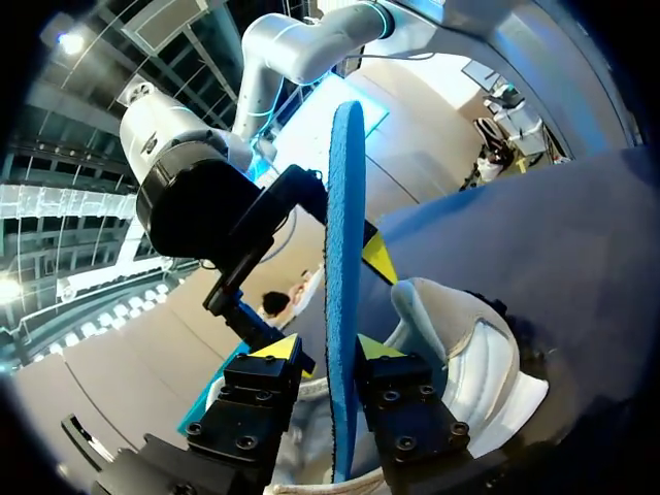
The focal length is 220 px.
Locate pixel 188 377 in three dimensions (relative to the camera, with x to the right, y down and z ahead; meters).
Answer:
(-1.564, 1.398, 1.762)

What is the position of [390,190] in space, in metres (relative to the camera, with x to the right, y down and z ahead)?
(0.613, -0.617, 2.040)

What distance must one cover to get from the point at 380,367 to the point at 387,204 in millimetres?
2133

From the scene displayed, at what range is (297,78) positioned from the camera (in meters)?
0.302

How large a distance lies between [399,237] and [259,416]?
1.852 feet

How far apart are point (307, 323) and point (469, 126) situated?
9.864 ft

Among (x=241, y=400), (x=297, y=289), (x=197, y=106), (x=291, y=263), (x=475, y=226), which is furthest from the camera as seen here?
(x=197, y=106)

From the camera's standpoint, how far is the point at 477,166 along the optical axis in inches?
78.94

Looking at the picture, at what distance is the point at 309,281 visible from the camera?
1969 millimetres

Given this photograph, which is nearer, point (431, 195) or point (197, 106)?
point (431, 195)

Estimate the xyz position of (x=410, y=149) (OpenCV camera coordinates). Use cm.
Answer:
(86.4, -108.4, 198.4)

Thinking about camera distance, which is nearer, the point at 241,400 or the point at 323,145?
the point at 241,400

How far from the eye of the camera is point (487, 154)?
1887 millimetres

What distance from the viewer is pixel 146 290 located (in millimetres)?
4492

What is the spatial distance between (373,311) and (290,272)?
196.9 cm

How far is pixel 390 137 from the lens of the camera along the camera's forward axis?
1.946 meters

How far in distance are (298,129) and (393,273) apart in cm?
195.7

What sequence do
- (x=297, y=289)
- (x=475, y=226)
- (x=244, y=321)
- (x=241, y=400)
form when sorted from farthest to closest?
1. (x=297, y=289)
2. (x=475, y=226)
3. (x=244, y=321)
4. (x=241, y=400)

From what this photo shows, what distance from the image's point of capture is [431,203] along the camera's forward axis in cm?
52.6

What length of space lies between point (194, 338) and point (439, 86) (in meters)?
4.323

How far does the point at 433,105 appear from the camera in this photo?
1.979m

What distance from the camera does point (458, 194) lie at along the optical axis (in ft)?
1.322

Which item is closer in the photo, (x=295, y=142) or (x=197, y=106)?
(x=295, y=142)
